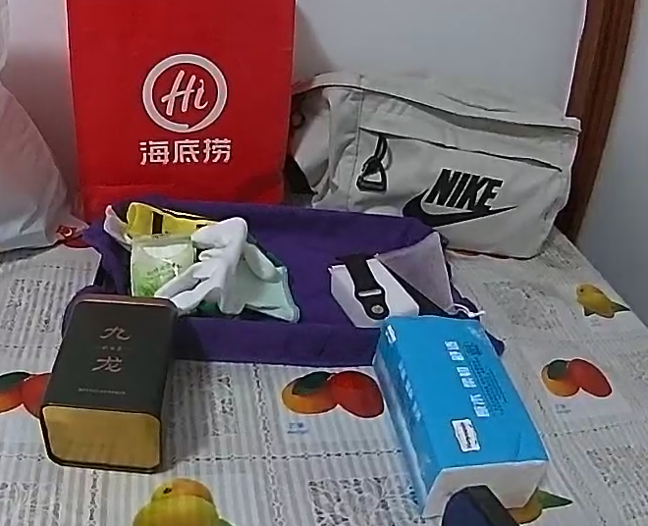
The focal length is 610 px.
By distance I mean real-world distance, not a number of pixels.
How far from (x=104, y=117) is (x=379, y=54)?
1.207 feet

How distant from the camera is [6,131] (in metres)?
0.494

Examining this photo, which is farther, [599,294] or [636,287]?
[636,287]

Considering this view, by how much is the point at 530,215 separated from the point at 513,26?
289 millimetres

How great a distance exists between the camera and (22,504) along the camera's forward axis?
0.334 meters

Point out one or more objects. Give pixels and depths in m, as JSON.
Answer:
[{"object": "tea tin", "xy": [111, 383], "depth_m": 0.362}]

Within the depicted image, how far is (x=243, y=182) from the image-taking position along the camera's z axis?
0.659 metres

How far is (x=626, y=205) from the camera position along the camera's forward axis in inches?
33.01

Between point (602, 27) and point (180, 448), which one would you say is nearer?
point (180, 448)

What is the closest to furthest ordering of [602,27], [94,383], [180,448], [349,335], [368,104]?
1. [94,383]
2. [180,448]
3. [349,335]
4. [368,104]
5. [602,27]

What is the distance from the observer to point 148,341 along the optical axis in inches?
15.77

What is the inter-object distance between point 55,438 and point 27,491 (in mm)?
43

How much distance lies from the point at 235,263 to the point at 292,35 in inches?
10.27

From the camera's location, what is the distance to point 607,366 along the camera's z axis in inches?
22.48

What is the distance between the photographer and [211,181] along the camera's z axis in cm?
64.5

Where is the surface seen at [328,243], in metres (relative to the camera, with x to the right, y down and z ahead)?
(0.005, -0.021, 0.659)

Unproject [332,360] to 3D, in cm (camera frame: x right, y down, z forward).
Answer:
(0.8, 8.1, 50.2)

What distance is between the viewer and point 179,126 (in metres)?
0.601
